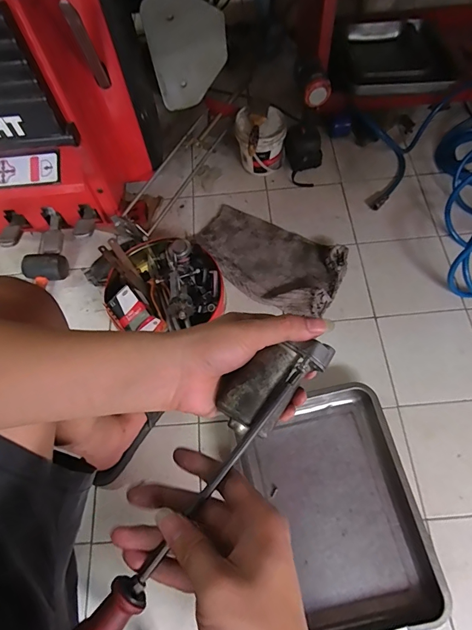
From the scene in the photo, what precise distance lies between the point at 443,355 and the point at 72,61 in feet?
3.026

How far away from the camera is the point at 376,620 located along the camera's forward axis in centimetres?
62.1

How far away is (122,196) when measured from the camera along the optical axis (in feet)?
3.372

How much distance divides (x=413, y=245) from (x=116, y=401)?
2.804 feet

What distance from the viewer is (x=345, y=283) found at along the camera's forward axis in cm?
90.3

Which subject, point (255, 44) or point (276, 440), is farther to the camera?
point (255, 44)

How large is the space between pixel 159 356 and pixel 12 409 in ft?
0.355

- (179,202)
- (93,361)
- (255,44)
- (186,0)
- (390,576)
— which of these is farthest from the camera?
(255,44)

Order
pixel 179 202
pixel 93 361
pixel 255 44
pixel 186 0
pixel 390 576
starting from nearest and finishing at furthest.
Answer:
pixel 93 361 < pixel 390 576 < pixel 186 0 < pixel 179 202 < pixel 255 44

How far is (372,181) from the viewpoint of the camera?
1040mm

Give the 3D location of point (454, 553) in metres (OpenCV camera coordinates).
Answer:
(0.368, 0.402, 0.665)

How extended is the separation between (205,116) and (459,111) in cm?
71.5

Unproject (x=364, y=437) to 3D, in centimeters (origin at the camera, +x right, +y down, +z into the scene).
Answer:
(24.3, 23.1, 74.6)

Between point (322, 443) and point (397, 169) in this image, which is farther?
point (397, 169)

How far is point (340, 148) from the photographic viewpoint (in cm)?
109.8

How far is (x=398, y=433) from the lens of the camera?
749 millimetres

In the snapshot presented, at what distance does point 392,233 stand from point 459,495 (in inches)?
22.72

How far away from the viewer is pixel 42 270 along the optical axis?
91.2 centimetres

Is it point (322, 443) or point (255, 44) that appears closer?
point (322, 443)

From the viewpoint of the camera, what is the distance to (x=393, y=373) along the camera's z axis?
2.655 feet

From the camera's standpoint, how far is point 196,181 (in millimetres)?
1078

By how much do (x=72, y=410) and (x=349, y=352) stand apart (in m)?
0.649

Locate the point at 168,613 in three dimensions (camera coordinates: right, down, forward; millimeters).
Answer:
(-113, 500, 662)
